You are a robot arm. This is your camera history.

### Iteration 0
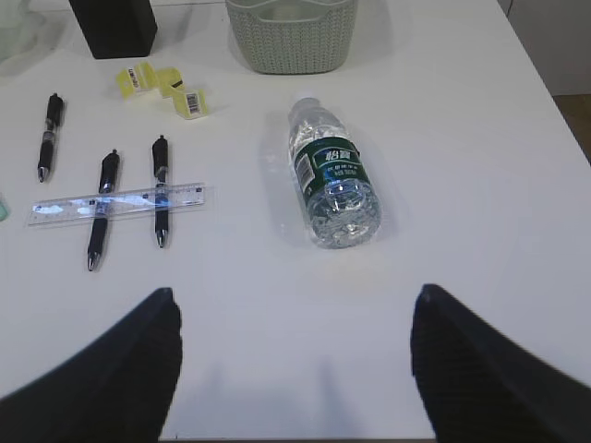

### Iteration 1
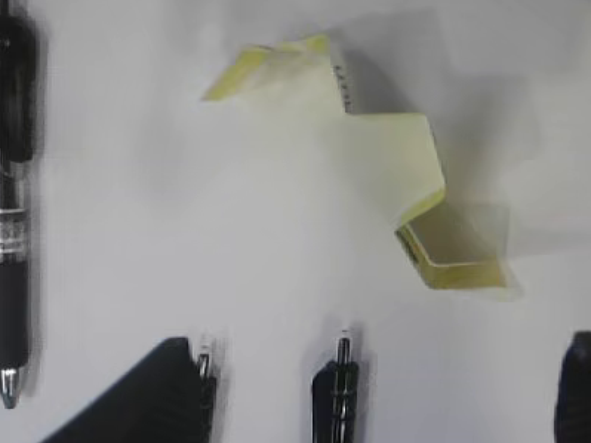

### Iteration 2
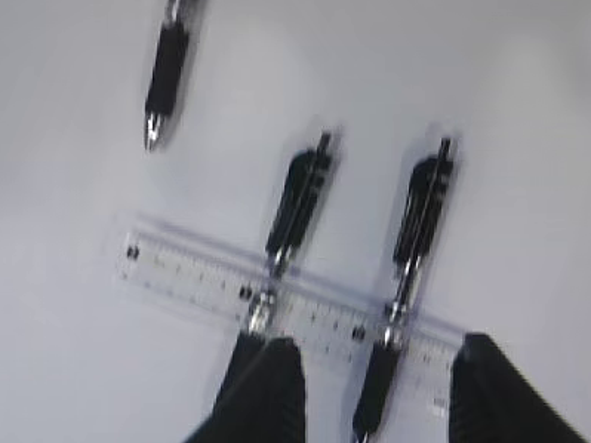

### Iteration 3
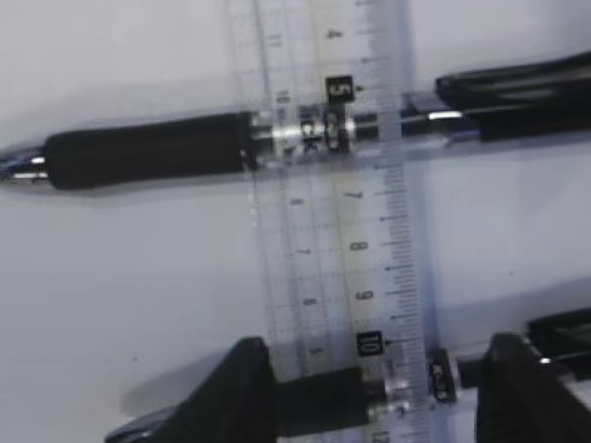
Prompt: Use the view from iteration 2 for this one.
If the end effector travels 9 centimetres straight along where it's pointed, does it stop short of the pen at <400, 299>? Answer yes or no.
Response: Yes.

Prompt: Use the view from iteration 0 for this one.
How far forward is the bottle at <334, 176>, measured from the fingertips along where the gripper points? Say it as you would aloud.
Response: Twenty-four centimetres.

